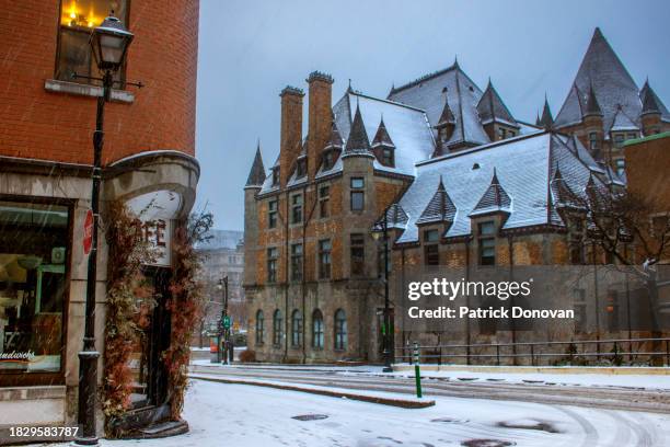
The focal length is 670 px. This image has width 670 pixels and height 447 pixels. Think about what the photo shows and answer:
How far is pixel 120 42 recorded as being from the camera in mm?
8828

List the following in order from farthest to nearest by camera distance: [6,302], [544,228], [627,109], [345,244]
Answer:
[627,109] > [345,244] > [544,228] > [6,302]

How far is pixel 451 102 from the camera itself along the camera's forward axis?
163 feet

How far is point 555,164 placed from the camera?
34844mm

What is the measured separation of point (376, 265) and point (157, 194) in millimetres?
30096

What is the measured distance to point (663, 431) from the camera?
10.8 m

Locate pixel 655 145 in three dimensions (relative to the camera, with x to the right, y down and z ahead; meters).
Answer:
(15.52, -3.79, 32.66)

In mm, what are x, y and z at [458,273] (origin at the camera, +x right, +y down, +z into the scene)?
(6479, 2620, 35438)

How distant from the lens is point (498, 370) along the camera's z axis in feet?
84.8

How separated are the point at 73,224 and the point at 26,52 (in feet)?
8.75

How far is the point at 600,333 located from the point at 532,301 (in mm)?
3665

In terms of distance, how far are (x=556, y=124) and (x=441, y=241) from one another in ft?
103

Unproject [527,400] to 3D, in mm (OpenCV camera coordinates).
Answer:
(4383, 4033, 15367)

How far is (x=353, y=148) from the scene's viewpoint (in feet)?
135

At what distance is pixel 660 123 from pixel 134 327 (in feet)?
192

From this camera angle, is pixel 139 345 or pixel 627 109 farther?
pixel 627 109

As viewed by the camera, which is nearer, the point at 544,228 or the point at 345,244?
the point at 544,228

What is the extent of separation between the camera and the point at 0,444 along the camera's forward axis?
904 centimetres

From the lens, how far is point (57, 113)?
33.3ft

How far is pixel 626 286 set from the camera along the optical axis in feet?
107

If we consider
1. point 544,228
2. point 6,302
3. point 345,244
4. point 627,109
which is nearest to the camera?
point 6,302

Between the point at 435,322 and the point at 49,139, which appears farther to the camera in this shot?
the point at 435,322

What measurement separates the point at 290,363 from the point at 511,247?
58.8 feet
